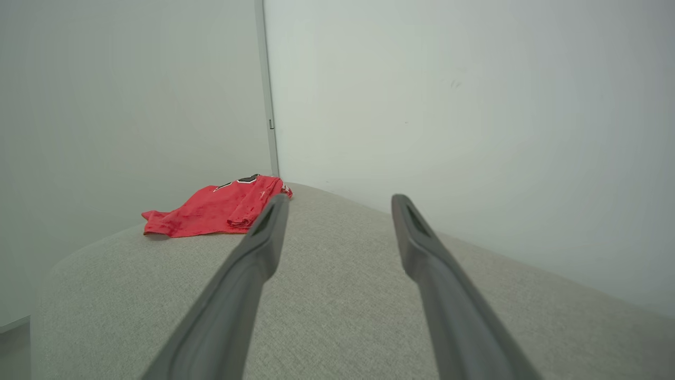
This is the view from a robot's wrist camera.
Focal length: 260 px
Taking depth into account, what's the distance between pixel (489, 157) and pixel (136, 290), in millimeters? My estimate is 636 millimeters.
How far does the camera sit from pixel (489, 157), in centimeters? 52.7 centimeters from the camera.
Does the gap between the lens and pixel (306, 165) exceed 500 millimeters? Yep
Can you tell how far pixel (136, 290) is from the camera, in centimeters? Its depth is about 32.0 centimeters.
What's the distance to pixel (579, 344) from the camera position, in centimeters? 24.3 centimeters from the camera.
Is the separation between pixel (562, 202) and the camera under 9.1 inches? Nope
